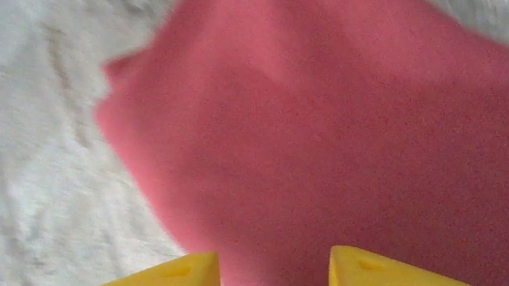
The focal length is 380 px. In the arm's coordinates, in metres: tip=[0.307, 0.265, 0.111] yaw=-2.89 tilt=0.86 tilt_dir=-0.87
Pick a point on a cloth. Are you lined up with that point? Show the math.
Cloth: pixel (306, 111)
Spot straight below the gripper: (361, 255)
Error right in the picture ≈ -0.009 m
Error up in the picture ≈ 0.058 m
Picture right, in the arm's axes = (cos(yaw), sin(yaw)) = (cos(-2.89), sin(-2.89)) = (-0.969, -0.249)
Picture up, in the arm's axes = (-sin(yaw), cos(yaw)) = (0.249, -0.969)
Move = error right × picture right + error up × picture up = -0.009 × (-0.969, -0.249) + 0.058 × (0.249, -0.969) = (0.023, -0.054) m
Target = tip + move = (0.307, 0.265) + (0.023, -0.054) = (0.330, 0.211) m
Length of the move = √(0.023² + (-0.054)²) = 0.059 m
Lined up (within 0.02 m)? 0.059 ≥ 0.02, so no
